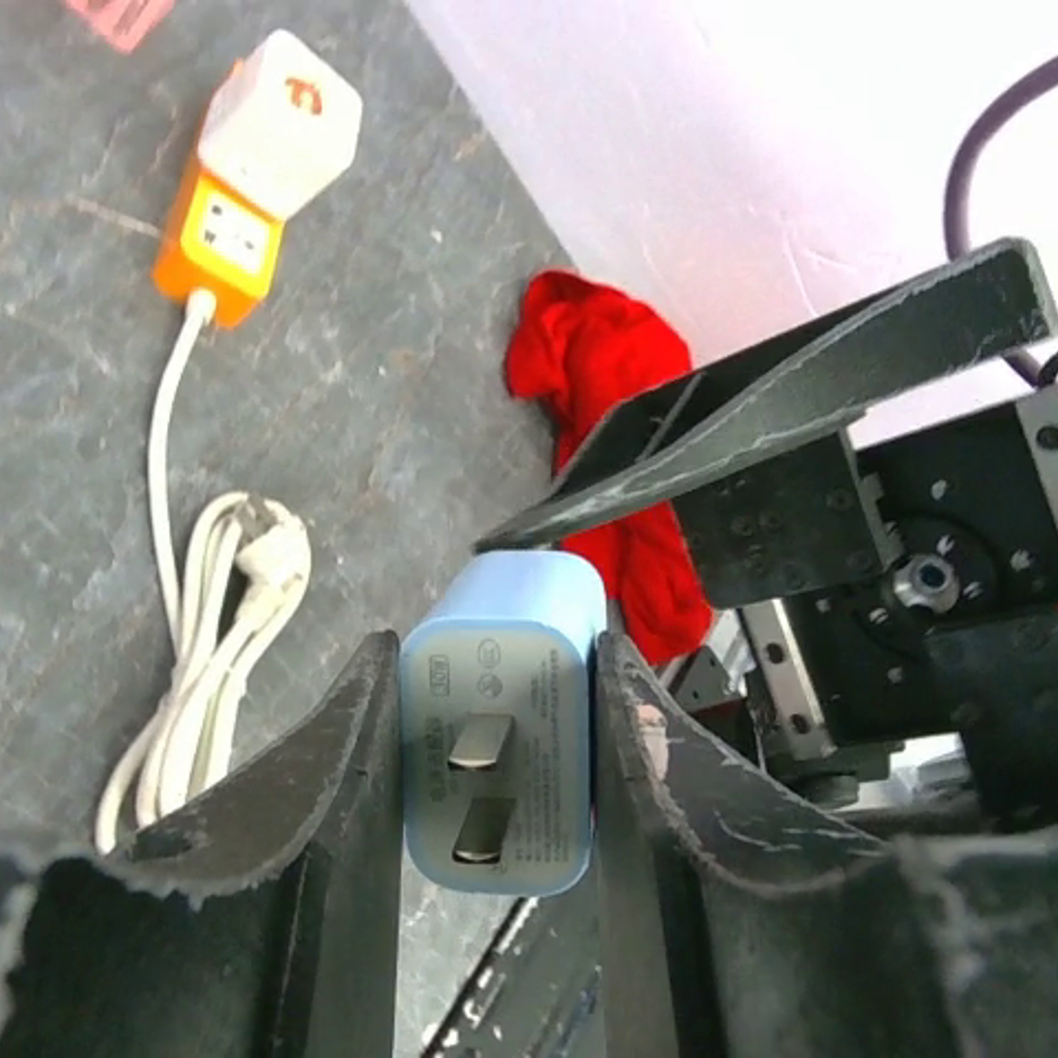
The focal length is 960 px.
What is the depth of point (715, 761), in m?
0.09
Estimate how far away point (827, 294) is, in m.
0.74
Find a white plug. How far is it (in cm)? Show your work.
Location: (281, 131)
Opposite edges: (230, 186), (333, 71)
Apparent span = sqrt((333 - 230)**2 + (186 - 71)**2) = 154 px
Physical span ~ 7.7 cm
Depth = focal length * physical span / apparent span = 960 * 7.7 / 154 = 48.0 cm
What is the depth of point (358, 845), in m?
0.07
